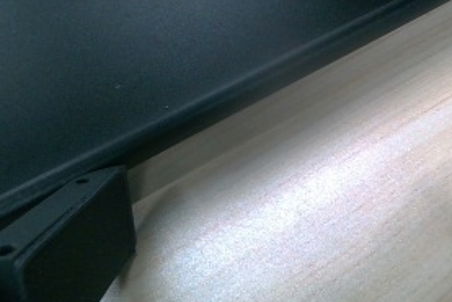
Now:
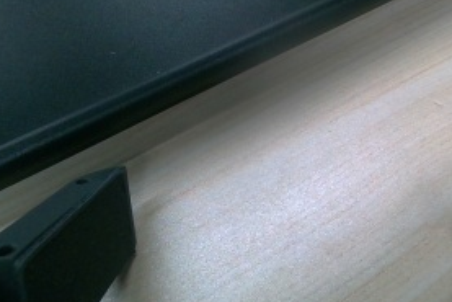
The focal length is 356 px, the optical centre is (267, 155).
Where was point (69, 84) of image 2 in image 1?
[70, 114]
